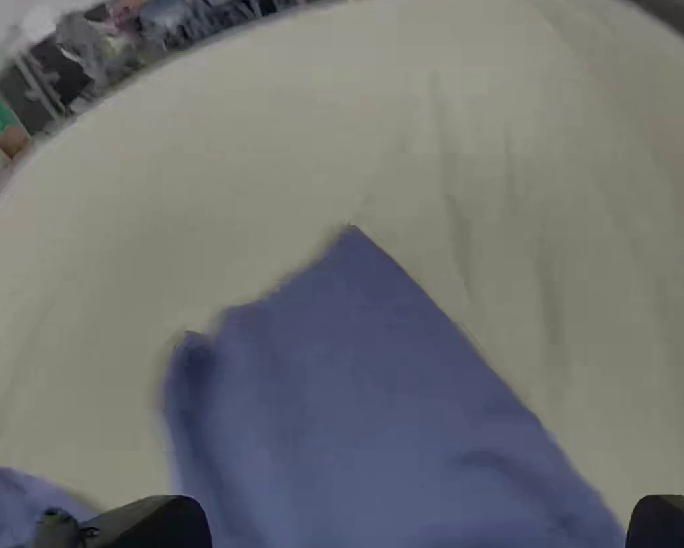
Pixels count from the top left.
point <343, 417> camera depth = 0.189 m.
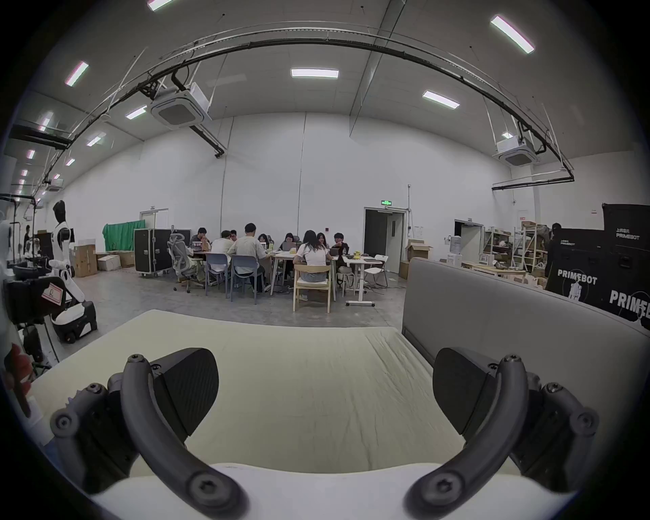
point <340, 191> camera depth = 5.798 m.
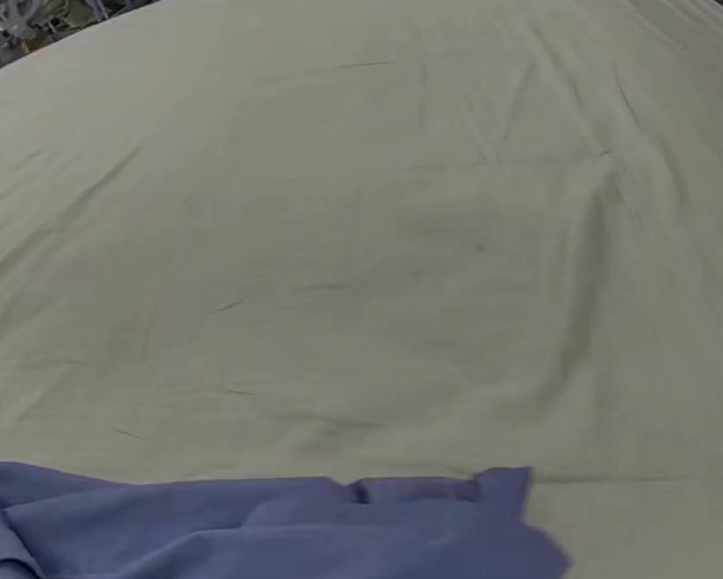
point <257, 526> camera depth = 0.192 m.
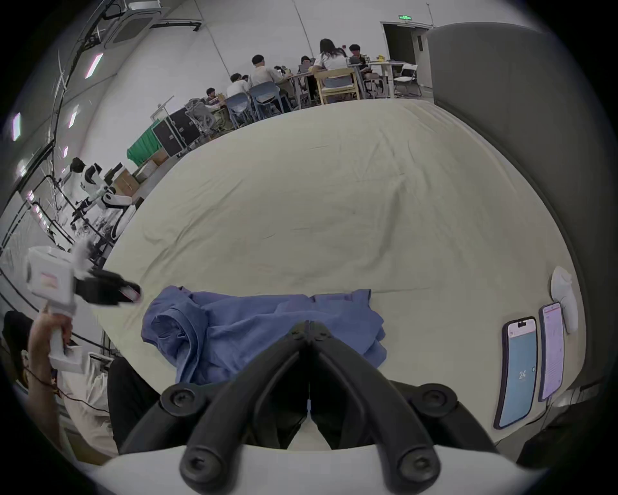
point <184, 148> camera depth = 3.860 m.
